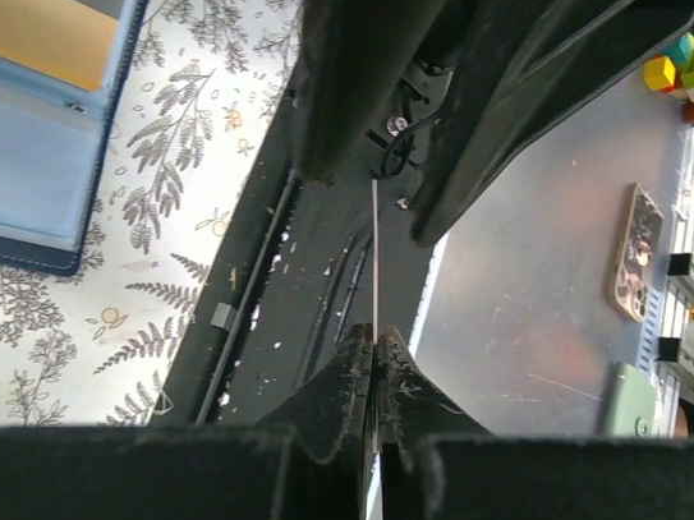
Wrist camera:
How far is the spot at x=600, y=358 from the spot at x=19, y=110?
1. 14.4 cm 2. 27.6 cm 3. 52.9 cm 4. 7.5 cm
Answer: 3.
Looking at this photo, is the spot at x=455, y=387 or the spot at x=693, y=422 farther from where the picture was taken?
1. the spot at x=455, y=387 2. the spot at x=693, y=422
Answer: 2.
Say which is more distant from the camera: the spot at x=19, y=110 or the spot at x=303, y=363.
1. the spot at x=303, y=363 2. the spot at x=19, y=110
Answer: 1.
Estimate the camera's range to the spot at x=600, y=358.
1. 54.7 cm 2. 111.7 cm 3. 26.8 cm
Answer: 1.
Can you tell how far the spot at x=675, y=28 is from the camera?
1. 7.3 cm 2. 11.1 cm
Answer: 2.
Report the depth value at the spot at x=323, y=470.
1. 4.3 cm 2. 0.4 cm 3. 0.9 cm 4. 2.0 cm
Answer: 1.
